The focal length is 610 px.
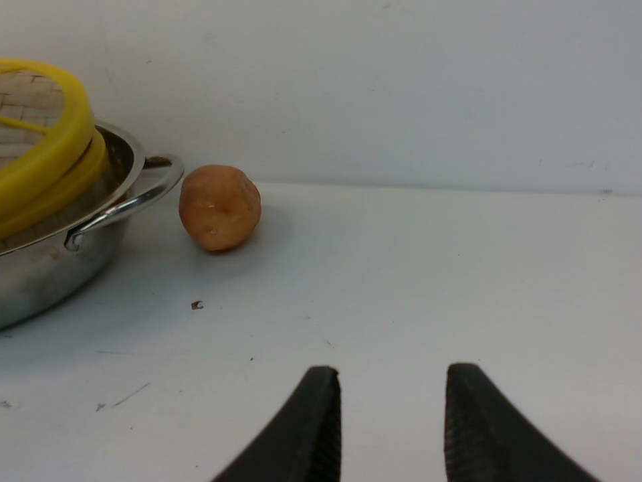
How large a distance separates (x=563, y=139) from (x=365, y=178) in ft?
0.610

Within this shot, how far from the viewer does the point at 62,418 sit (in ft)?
1.144

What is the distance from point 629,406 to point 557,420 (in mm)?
44

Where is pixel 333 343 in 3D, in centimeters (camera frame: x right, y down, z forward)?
(0.8, 6.6, 38.8)

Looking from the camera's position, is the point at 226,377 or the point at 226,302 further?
the point at 226,302

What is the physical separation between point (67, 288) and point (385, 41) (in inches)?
12.43

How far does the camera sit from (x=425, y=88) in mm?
532

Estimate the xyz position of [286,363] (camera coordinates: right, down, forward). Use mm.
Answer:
(-21, 75, 374)

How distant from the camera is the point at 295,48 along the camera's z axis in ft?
1.757

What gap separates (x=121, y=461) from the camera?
31.9 centimetres

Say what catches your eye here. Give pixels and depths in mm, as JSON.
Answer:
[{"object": "pot", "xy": [1, 295], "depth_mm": 393}]

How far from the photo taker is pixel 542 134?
53.2 cm

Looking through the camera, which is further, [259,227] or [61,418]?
[259,227]

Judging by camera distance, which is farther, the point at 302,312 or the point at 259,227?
the point at 259,227

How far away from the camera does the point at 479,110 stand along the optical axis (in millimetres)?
532

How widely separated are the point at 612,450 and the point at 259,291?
0.252 m

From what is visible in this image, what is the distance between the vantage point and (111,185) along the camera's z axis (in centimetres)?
46.1

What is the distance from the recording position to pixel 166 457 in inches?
12.52
